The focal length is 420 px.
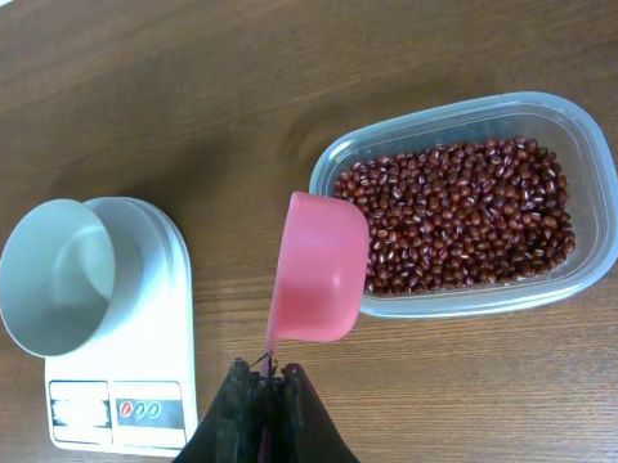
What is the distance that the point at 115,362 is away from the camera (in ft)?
1.13

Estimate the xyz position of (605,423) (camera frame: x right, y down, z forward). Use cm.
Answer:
(18.2, 11.8, 27.1)

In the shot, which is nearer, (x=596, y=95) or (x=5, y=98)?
(x=596, y=95)

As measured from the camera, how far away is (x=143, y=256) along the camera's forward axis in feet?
1.10

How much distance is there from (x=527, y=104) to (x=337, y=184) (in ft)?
0.38

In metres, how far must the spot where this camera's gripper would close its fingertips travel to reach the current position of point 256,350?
0.25

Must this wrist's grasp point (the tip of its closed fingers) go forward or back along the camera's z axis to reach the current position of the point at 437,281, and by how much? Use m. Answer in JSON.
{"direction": "forward", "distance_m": 0.170}

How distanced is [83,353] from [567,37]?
456 mm

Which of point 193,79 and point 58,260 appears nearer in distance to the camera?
point 58,260

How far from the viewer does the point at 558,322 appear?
28.5 cm

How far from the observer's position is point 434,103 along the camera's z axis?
0.33 metres

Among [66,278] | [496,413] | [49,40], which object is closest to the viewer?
[496,413]

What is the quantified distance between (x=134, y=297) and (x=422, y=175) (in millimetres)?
232

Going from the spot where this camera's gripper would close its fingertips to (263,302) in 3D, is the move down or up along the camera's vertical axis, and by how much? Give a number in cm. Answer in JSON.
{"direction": "down", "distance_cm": 2.4}

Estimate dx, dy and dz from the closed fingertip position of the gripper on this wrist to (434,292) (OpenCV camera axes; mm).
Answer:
(85, 3, 170)

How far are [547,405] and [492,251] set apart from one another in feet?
0.36

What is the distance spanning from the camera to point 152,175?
1.284ft

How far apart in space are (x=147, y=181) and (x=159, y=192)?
1.8cm

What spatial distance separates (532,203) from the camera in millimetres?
259

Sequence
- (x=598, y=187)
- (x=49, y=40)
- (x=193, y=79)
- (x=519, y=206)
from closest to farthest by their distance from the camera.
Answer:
(x=598, y=187), (x=519, y=206), (x=193, y=79), (x=49, y=40)

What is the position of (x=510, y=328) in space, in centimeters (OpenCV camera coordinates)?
(13.5, 6.6, 29.2)

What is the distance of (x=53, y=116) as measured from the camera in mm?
440

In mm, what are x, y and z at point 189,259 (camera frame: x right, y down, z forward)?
(-107, 25, 366)

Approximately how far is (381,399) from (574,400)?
0.394 feet

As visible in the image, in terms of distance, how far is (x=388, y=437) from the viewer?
11.90 inches

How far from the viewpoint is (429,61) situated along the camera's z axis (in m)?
0.33

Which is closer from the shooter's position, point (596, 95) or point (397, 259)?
point (397, 259)
